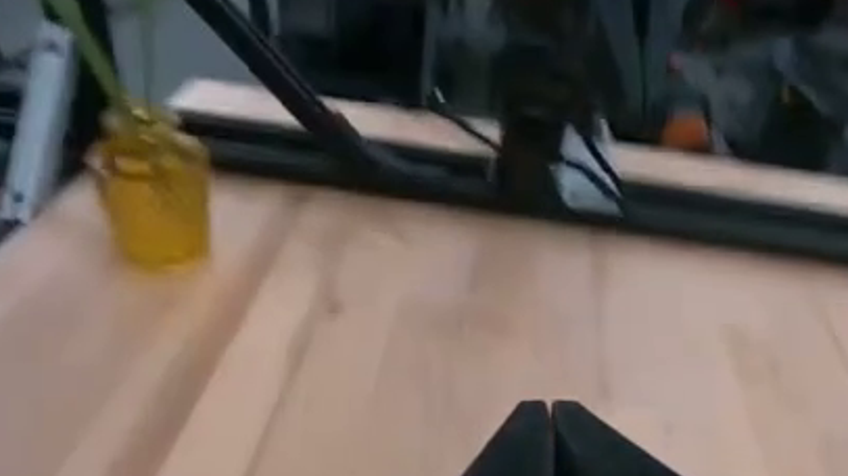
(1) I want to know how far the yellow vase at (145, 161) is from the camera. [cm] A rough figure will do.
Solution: 43 cm
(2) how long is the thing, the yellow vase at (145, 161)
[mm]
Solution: 104 mm
